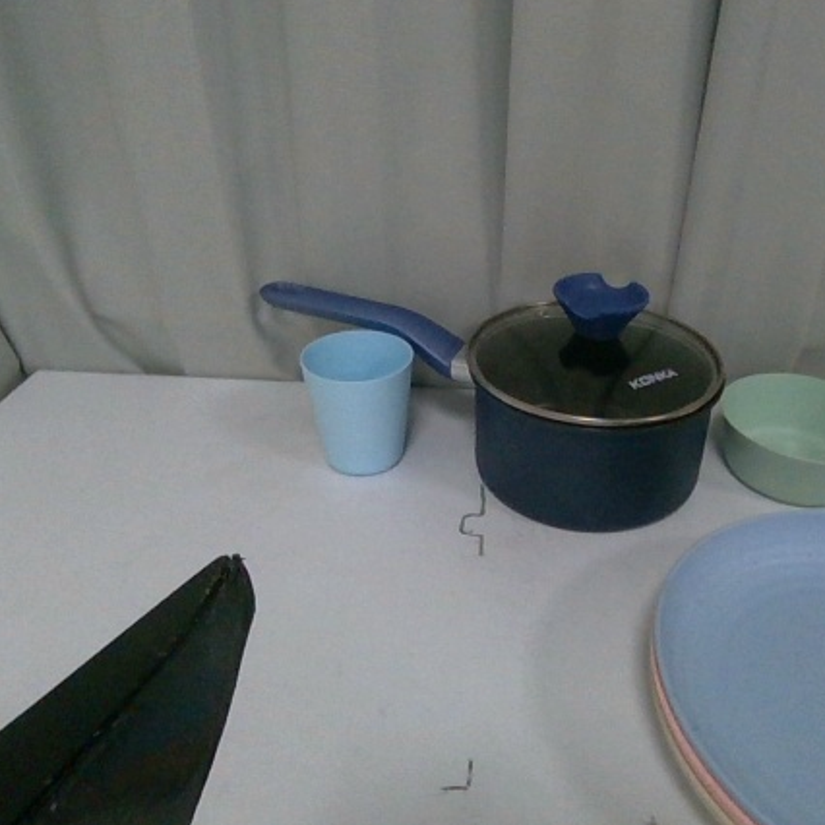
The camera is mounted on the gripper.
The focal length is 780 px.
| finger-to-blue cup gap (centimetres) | 43 |
